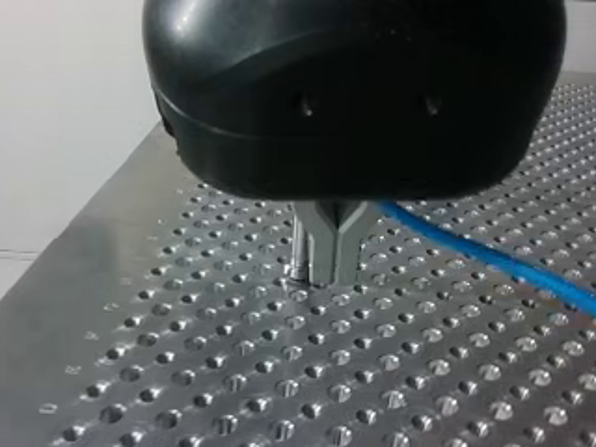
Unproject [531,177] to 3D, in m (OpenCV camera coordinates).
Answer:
(0.165, -0.032, 0.405)

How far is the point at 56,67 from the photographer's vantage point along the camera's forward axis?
1210mm

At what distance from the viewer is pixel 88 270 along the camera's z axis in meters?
0.276

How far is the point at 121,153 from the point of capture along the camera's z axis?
4.248 ft

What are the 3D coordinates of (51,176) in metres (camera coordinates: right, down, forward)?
(-0.581, -0.112, 1.334)

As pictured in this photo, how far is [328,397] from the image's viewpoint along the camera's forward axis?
0.214 meters

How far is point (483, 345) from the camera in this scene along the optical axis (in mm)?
247

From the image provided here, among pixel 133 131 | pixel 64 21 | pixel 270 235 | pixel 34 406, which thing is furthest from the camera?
pixel 133 131

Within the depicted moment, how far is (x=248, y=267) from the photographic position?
28.6 centimetres

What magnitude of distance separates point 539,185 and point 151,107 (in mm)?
1000

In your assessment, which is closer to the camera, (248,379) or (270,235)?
(248,379)

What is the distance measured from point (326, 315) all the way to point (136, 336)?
83 mm

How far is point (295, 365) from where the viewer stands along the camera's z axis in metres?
0.225

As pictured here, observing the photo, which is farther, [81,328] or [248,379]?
[81,328]

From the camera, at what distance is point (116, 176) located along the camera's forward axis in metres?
0.373

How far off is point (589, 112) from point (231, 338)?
0.461 meters

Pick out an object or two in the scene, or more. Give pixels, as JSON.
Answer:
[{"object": "blue cable", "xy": [531, 278]}]

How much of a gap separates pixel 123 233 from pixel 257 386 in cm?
13.6
